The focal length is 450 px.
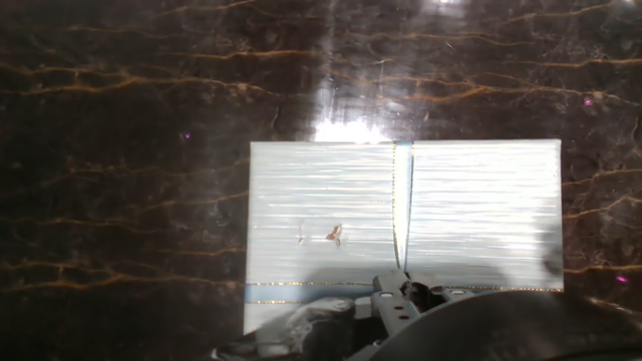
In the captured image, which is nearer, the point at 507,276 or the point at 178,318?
the point at 507,276

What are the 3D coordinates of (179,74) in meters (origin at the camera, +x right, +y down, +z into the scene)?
(-0.112, -0.082, 0.343)

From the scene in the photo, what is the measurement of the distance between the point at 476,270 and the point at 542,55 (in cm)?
16.6

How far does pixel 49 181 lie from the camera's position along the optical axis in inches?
13.43

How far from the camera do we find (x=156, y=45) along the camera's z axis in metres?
0.346

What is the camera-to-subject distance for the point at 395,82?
33.5 cm

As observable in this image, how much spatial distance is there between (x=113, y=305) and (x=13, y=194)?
0.375 feet

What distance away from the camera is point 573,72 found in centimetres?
32.9

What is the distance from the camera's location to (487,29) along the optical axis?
1.096ft

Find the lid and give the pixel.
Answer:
[471, 217]

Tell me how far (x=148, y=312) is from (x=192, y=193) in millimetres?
91

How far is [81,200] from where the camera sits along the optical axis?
339 millimetres

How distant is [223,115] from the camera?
339mm

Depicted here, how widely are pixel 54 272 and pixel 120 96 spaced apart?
13.8 centimetres

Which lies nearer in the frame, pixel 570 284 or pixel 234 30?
pixel 570 284

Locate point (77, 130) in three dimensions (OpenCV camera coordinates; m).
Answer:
(-0.188, -0.040, 0.343)

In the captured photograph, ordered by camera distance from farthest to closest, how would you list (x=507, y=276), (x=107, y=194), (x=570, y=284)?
(x=107, y=194) → (x=570, y=284) → (x=507, y=276)

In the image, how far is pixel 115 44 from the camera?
0.348 m
